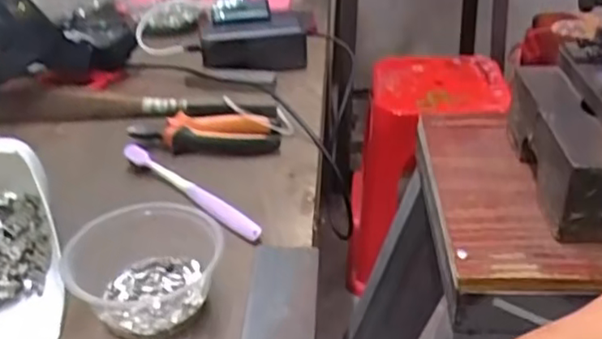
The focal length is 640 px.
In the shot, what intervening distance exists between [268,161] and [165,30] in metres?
0.395

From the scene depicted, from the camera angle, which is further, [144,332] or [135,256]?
[135,256]

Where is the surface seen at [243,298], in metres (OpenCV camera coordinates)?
(-0.041, 0.092, 0.463)

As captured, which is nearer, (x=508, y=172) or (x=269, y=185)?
(x=269, y=185)

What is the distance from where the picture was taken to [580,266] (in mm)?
538

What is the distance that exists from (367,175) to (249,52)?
69.9cm

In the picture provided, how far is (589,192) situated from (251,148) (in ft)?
1.027

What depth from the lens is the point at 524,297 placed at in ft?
1.774

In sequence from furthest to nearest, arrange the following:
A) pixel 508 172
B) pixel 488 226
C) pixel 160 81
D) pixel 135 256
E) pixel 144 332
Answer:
1. pixel 160 81
2. pixel 508 172
3. pixel 488 226
4. pixel 135 256
5. pixel 144 332

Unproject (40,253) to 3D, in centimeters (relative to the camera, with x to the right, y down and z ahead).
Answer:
(-20.1, 6.5, 49.6)

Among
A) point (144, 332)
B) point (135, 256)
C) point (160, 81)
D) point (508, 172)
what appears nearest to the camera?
point (144, 332)

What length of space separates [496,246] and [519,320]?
0.066 metres

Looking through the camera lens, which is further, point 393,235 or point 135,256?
point 393,235

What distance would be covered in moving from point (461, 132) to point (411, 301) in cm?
30.5

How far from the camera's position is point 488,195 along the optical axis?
0.631m

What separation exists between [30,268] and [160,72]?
0.379 meters

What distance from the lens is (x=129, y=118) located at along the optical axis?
2.302 ft

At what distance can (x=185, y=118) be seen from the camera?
2.149ft

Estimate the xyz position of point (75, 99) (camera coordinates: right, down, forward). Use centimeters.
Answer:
(-24.9, -7.7, 71.0)

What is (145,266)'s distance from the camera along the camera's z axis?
1.588 feet

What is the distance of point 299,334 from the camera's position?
434 millimetres

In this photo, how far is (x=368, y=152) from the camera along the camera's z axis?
4.885ft

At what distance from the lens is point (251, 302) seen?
1.505ft
